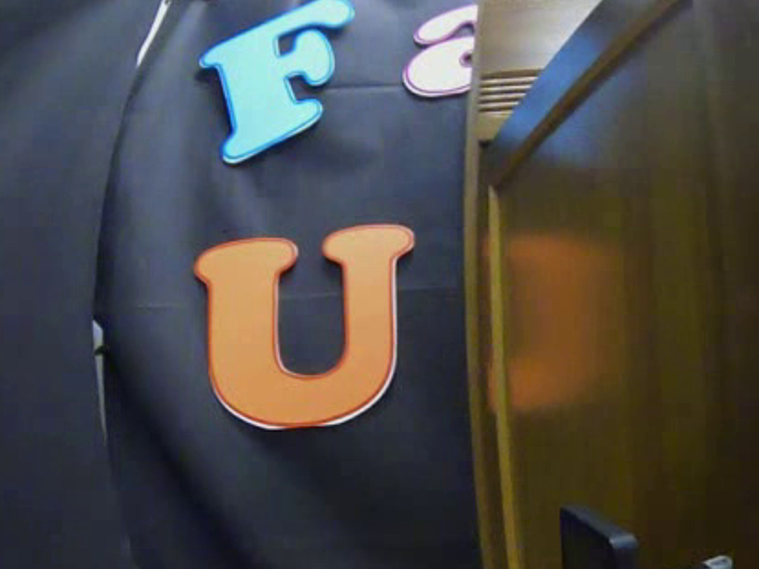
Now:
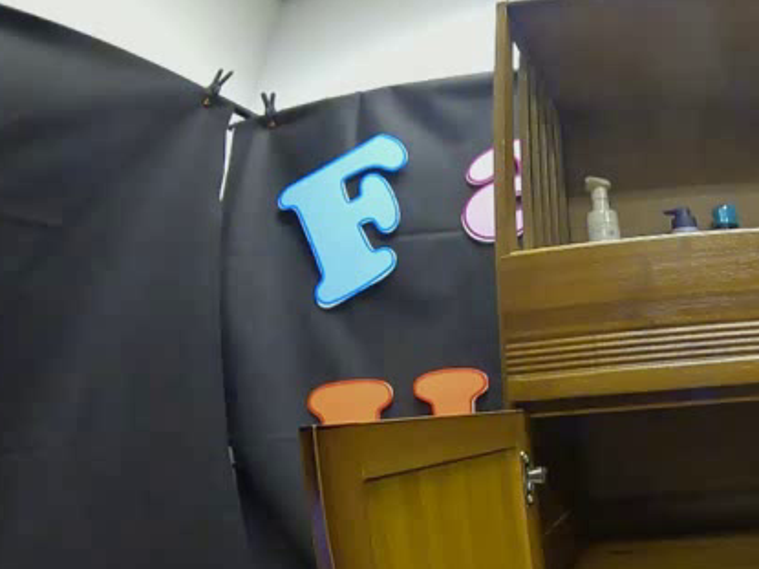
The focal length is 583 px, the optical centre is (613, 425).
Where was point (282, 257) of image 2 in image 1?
[192, 113]
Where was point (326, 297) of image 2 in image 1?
[234, 151]
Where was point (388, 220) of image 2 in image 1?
[320, 73]
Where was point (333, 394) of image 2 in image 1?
[227, 255]
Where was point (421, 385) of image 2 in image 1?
[331, 243]
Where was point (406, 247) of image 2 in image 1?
[335, 100]
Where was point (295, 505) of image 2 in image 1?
[166, 397]
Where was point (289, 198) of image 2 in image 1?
[213, 56]
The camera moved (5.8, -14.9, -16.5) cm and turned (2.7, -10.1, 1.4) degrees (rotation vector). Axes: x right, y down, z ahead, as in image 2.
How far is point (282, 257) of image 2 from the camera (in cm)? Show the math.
Same point in image 1: (192, 113)
Lens distortion: too large to triangulate
Depth by eye ≈ 87.3 cm
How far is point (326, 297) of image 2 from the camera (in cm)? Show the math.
Same point in image 1: (234, 151)
Lens distortion: too large to triangulate
Depth by eye ≈ 88.1 cm
